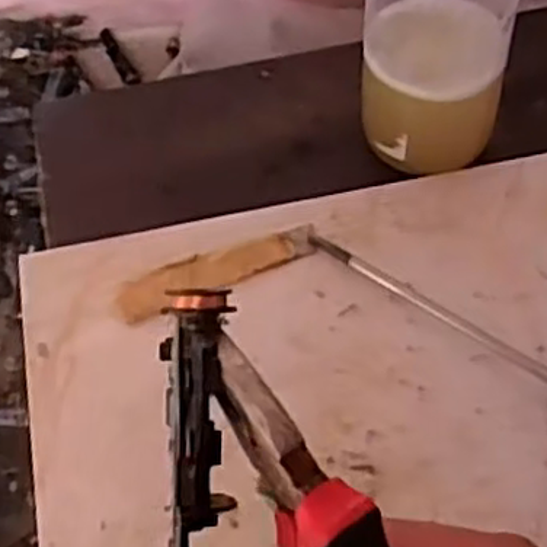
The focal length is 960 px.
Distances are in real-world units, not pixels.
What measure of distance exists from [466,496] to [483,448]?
2.4 centimetres

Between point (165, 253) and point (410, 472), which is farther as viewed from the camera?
point (165, 253)

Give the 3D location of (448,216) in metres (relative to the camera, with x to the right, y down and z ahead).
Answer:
(0.092, -0.030, 0.504)

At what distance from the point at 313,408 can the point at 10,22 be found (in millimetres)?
877

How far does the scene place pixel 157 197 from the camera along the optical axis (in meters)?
0.536

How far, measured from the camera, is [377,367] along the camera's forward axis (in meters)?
0.458

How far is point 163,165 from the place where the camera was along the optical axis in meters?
0.549

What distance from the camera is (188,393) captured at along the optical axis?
27.0 centimetres

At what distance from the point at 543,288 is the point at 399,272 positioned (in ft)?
0.234

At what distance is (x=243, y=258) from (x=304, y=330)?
0.051m

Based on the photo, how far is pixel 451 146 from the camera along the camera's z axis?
0.512 meters

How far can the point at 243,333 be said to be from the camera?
469mm

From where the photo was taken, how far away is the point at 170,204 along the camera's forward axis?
1.740 ft

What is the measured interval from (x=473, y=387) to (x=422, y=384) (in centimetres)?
2.4

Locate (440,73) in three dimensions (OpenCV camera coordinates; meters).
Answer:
(0.083, -0.099, 0.472)

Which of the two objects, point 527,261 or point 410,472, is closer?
point 410,472

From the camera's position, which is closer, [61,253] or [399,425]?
[399,425]

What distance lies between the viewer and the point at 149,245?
0.503m

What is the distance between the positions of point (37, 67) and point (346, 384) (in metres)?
0.842

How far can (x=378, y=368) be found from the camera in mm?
458

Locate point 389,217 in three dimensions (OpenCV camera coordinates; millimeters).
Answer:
(61, -30, 506)
